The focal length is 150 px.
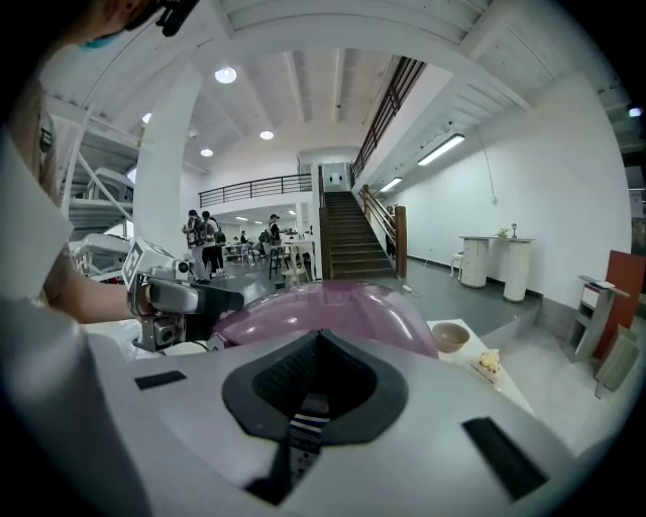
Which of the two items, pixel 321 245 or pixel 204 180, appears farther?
pixel 204 180

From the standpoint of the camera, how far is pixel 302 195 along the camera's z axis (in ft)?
21.17

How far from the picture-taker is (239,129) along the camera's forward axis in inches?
211.96

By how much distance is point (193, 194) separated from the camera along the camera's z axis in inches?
229.47

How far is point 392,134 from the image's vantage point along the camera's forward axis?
84.53 inches

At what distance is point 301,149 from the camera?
6196mm

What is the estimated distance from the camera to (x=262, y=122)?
535.2cm

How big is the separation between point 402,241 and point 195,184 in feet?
29.79

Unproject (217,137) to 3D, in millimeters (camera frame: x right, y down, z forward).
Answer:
(-4930, -5539, 5217)

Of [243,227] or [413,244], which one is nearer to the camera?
[413,244]

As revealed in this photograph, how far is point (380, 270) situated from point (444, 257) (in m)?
1.63

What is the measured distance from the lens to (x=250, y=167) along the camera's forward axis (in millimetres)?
6267

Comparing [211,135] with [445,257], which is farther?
[211,135]

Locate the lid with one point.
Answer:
(334, 309)

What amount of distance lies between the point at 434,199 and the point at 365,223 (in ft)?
6.04

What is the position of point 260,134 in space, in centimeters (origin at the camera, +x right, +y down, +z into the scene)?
(-250.0, -490.2, 496.2)

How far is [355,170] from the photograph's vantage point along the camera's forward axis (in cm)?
555.6

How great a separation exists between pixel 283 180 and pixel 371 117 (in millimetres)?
4936
